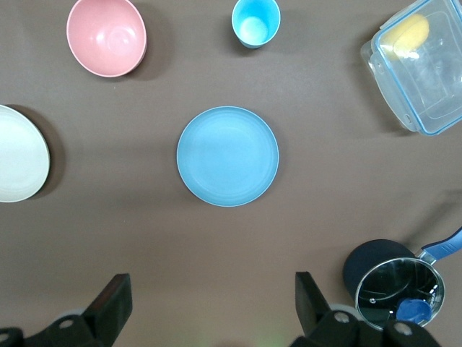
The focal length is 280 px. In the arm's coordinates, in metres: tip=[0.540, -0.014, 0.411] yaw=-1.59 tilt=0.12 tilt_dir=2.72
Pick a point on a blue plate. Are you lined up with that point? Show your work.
Blue plate: at (227, 152)
Where the gripper would land: (234, 158)
Error right in the picture ≈ -0.015 m
Error up in the picture ≈ 0.014 m
Picture right, in the arm's axes = (cos(yaw), sin(yaw)) = (cos(-1.59), sin(-1.59)) = (-0.019, -1.000)
Picture up, in the arm's axes = (-sin(yaw), cos(yaw)) = (1.000, -0.019)
Move = error right × picture right + error up × picture up = -0.015 × (-0.019, -1.000) + 0.014 × (1.000, -0.019) = (0.014, 0.015) m
New position = tip + move = (0.540, -0.014) + (0.014, 0.015) = (0.554, 0.001) m
Length of the move = √(0.014² + 0.015²) = 0.021 m
Lined up (within 0.02 m)? 0.021 ≥ 0.02, so no
